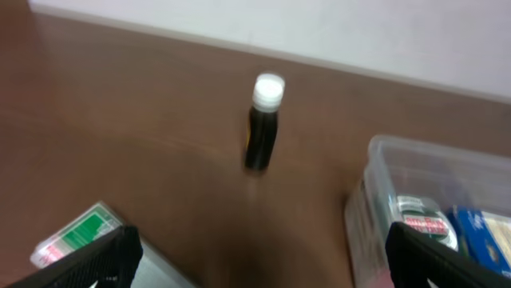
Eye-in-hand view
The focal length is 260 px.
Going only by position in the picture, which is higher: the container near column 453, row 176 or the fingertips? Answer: the container near column 453, row 176
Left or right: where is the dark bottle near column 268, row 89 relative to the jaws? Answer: right
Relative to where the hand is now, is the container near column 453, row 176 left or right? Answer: right
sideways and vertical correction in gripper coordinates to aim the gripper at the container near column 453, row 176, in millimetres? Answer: 197 right and 70 down
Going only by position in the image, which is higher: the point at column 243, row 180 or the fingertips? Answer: the point at column 243, row 180
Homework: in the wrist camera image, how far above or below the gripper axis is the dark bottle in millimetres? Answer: 9 up
